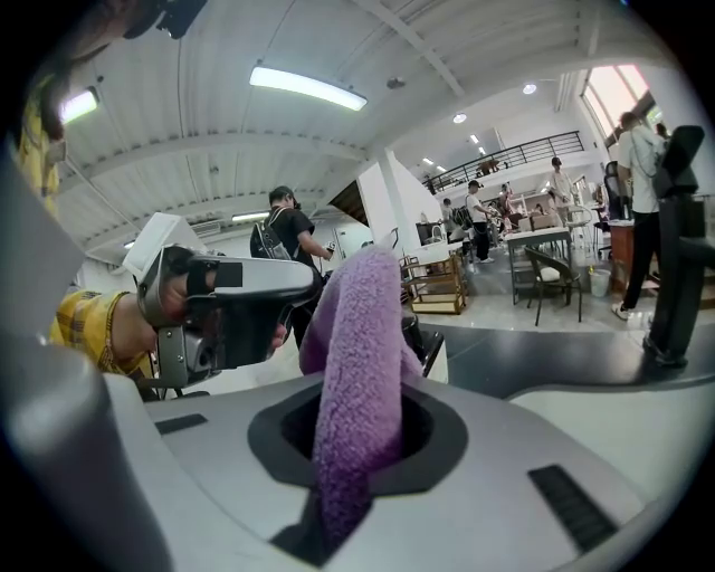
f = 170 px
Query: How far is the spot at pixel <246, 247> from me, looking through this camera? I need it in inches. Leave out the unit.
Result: 165.4
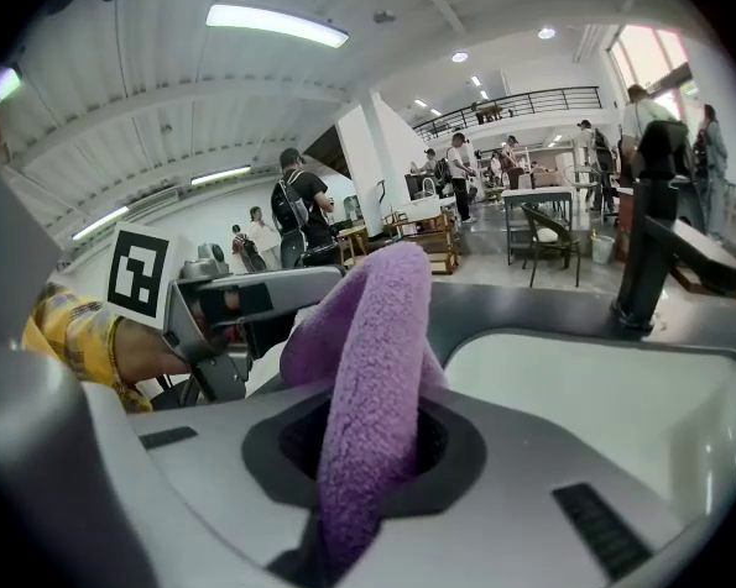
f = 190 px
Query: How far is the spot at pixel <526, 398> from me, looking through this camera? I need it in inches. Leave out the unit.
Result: 4.7
